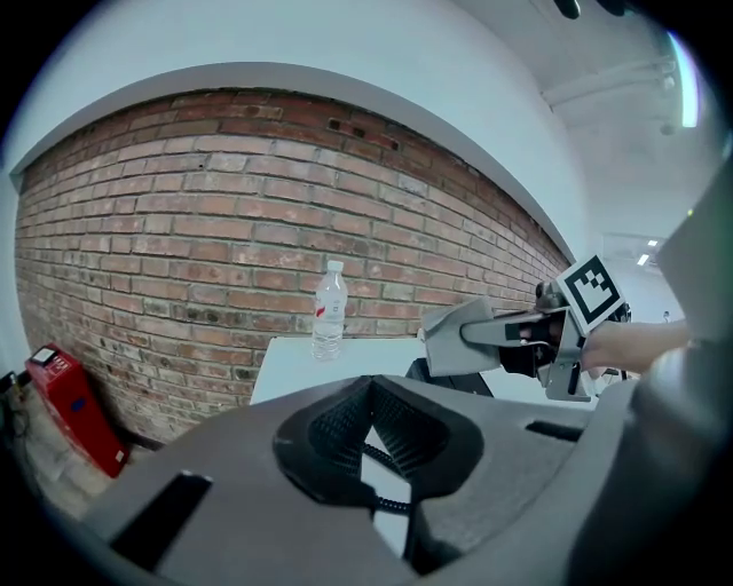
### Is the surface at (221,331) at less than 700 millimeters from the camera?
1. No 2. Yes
2.

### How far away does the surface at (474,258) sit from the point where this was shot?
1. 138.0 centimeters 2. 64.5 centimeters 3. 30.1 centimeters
2.

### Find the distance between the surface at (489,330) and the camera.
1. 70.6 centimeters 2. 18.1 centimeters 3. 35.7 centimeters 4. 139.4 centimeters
2.

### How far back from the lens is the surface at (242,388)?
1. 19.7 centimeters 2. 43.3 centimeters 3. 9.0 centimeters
2.

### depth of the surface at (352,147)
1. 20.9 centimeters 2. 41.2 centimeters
2.

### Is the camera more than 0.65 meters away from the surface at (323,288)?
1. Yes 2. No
2.

